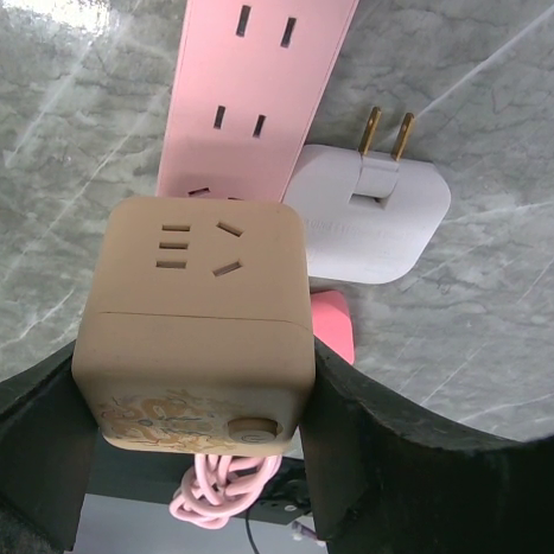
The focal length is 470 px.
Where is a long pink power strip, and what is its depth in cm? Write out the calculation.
Position in the image: (255, 64)
Endpoints: (174, 84), (316, 107)
Span in the image = √((316 - 174)² + (107 - 84)²) = 144 px
Physical span ≈ 4.3 cm
Distance from the camera = focal length · physical span / span in the image = 470 · 4.3 / 144 = 14.0 cm
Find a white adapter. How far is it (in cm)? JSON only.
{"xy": [374, 208], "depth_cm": 18.1}
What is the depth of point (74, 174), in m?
0.190
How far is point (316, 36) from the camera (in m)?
0.126
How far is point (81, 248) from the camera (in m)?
0.217
